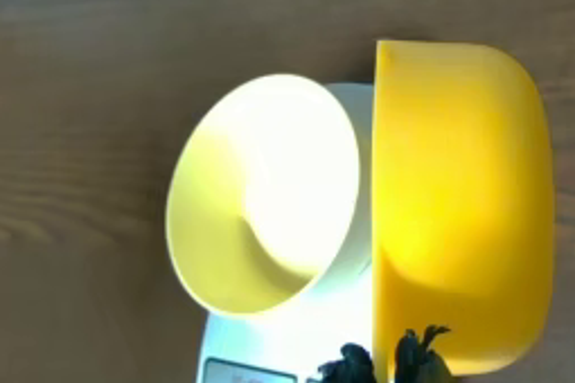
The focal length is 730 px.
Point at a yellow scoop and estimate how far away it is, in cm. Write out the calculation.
Location: (458, 125)
Edges: (463, 46), (463, 372)
Apparent size = 372 - 46 = 326 px
Physical size ≈ 5.3 cm
Depth = focal length · physical size / apparent size = 730 · 5.3 / 326 = 11.9 cm
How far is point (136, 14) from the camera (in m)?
0.596
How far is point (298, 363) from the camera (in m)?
0.380
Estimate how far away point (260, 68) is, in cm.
49.5
